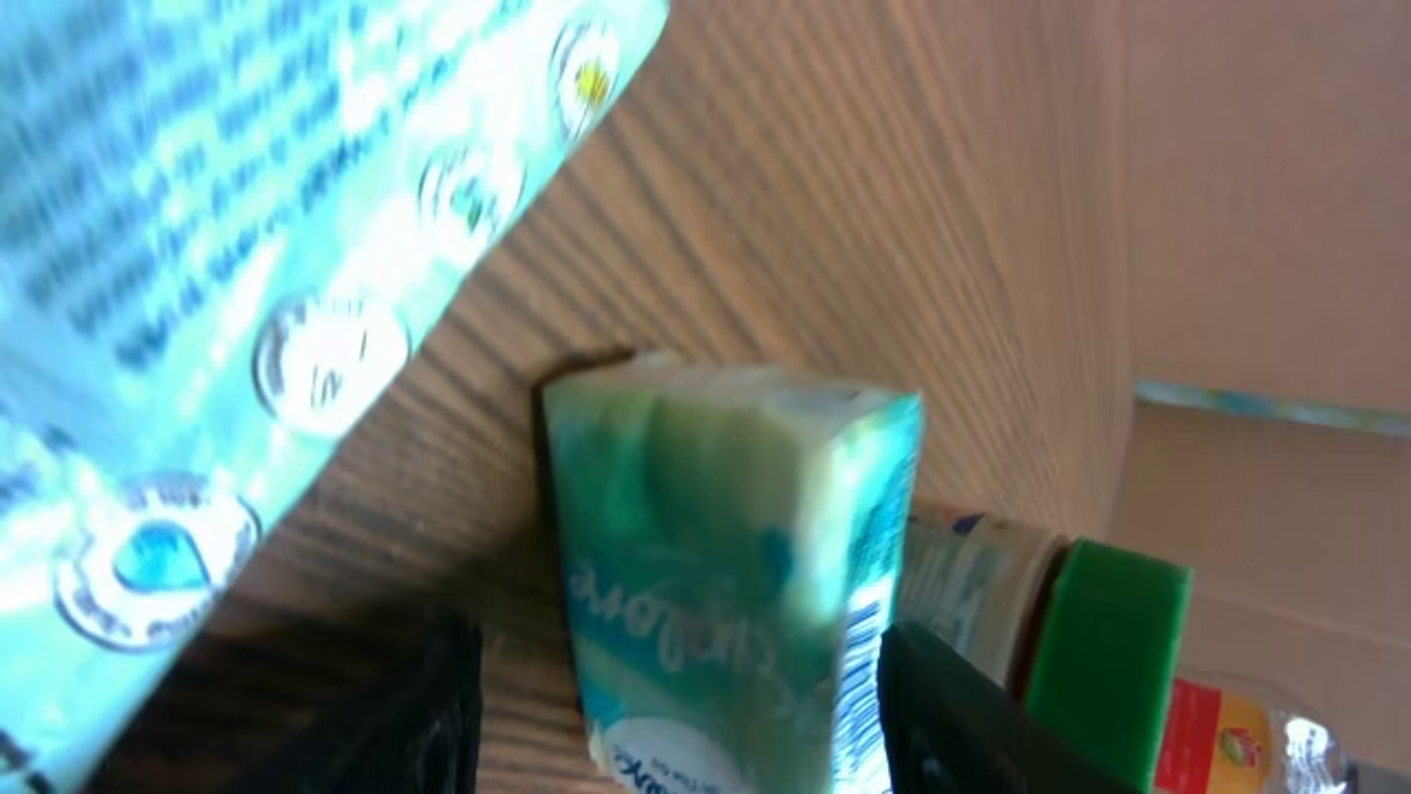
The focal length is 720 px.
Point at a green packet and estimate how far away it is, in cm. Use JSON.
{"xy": [737, 470], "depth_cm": 8.9}
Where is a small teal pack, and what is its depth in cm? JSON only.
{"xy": [276, 155], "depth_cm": 5.4}
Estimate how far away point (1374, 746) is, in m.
0.653
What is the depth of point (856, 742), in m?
0.097
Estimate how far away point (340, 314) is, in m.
0.060
